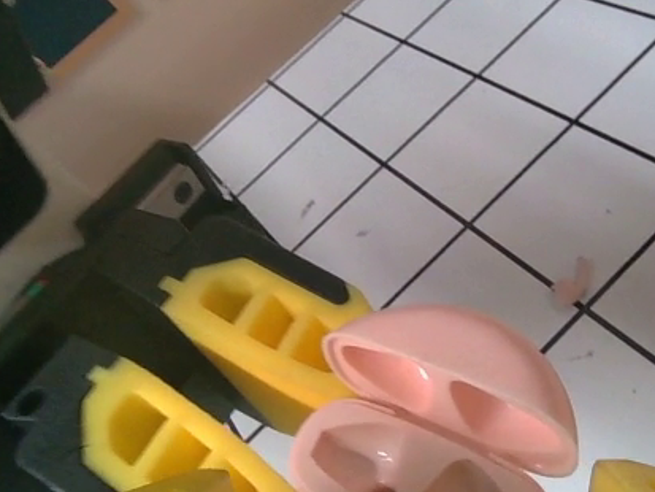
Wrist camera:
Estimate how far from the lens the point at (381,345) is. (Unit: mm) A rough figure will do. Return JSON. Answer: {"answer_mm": 102}
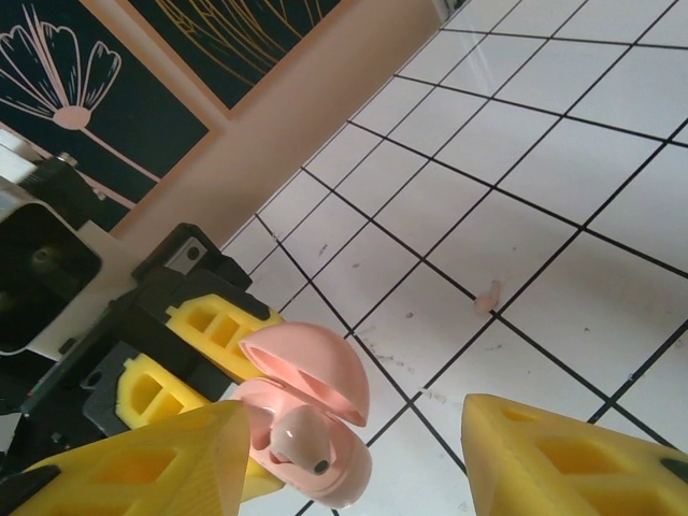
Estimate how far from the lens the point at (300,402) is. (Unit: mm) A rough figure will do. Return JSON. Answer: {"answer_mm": 117}
